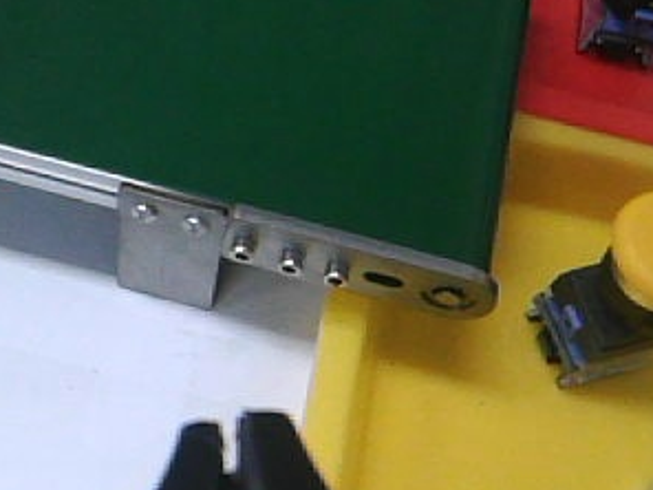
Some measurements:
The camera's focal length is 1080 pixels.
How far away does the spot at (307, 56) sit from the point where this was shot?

13.2 in

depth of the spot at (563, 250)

15.8 in

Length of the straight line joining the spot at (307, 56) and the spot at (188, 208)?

2.5 in

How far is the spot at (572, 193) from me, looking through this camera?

15.8 in

